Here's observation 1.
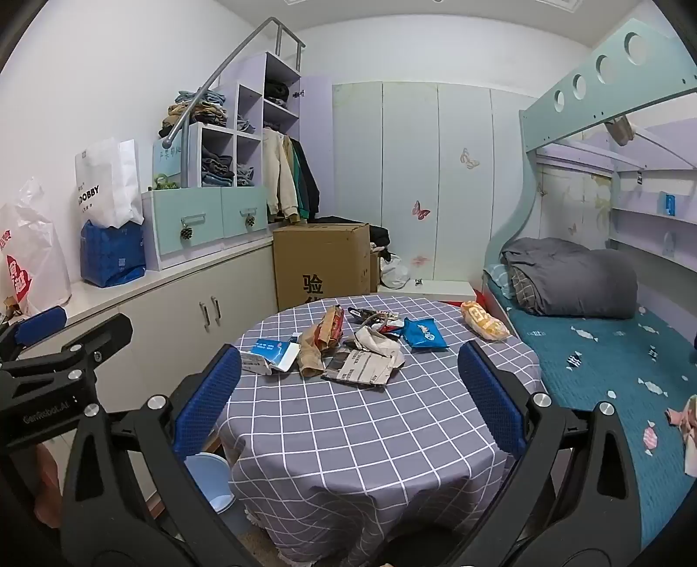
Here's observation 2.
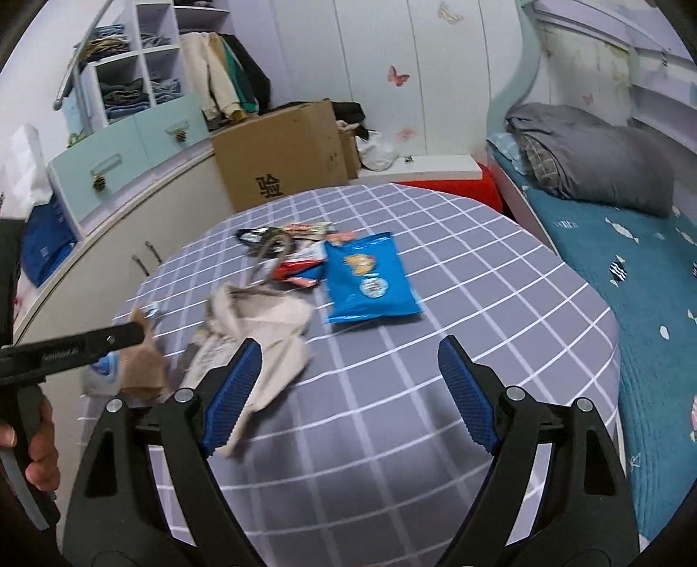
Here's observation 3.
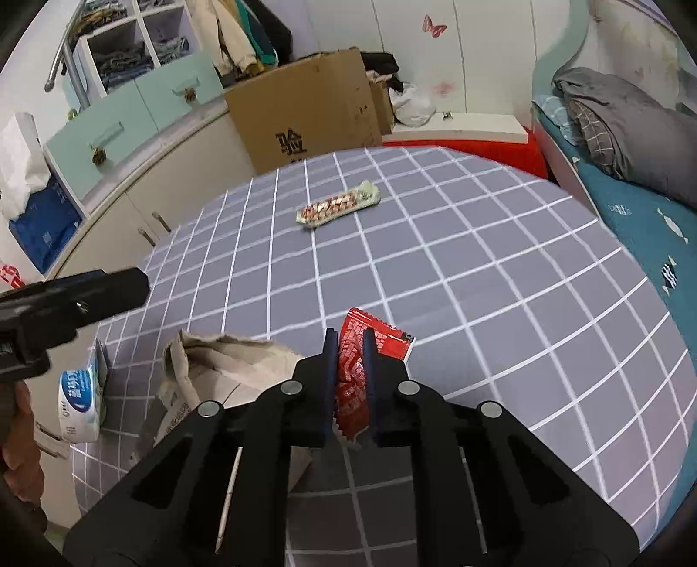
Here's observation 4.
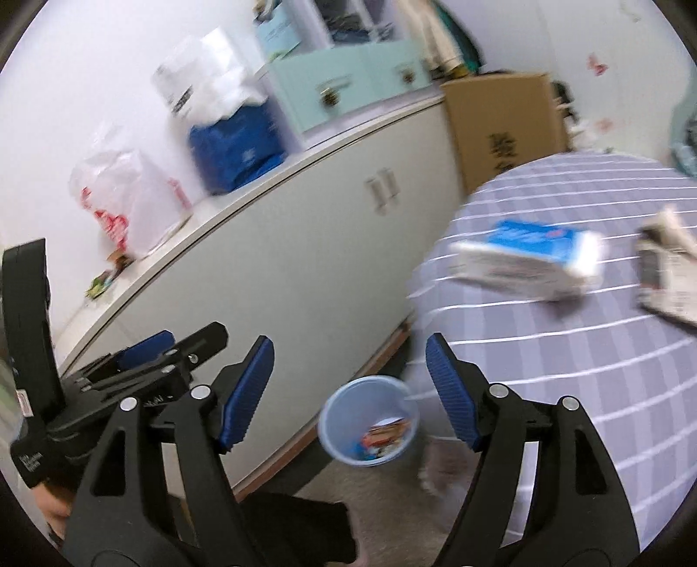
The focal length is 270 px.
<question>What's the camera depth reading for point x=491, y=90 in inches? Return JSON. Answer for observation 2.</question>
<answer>{"value_in": 43.7}</answer>
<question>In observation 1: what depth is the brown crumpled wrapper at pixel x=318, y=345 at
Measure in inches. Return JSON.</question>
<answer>{"value_in": 17.0}</answer>
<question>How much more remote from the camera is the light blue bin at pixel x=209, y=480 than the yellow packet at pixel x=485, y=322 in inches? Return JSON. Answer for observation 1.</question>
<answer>{"value_in": 5.2}</answer>
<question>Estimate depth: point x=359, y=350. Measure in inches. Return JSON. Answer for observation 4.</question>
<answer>{"value_in": 35.5}</answer>
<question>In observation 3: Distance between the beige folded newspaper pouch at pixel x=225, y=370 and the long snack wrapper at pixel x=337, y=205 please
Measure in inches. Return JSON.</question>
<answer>{"value_in": 6.1}</answer>
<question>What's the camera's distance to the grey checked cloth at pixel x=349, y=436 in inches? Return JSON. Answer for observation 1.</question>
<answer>{"value_in": 11.1}</answer>
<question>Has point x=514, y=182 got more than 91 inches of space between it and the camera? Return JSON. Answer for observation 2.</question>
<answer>{"value": false}</answer>
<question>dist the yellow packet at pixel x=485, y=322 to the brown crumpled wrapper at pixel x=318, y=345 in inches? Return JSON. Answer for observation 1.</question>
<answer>{"value_in": 13.0}</answer>
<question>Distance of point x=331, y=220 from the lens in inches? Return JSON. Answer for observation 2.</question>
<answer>{"value_in": 13.8}</answer>
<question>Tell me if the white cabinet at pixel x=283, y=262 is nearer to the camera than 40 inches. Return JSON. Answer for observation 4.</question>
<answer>{"value": true}</answer>
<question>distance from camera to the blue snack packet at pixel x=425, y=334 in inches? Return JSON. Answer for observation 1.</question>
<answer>{"value_in": 19.1}</answer>
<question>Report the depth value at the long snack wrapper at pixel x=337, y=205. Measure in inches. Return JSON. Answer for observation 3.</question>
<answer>{"value_in": 8.8}</answer>
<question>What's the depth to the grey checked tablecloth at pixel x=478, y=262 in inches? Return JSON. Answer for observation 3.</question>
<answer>{"value_in": 6.3}</answer>
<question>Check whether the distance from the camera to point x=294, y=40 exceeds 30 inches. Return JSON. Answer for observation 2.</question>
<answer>{"value": true}</answer>
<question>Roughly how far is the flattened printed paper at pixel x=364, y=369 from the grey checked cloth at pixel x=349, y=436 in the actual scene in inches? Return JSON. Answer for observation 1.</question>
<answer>{"value_in": 5.1}</answer>
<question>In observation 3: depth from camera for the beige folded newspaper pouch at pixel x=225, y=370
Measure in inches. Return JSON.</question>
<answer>{"value_in": 5.4}</answer>
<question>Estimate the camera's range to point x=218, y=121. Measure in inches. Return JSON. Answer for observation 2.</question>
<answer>{"value_in": 41.3}</answer>
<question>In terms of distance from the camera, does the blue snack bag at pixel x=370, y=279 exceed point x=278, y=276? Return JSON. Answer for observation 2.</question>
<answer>{"value": false}</answer>
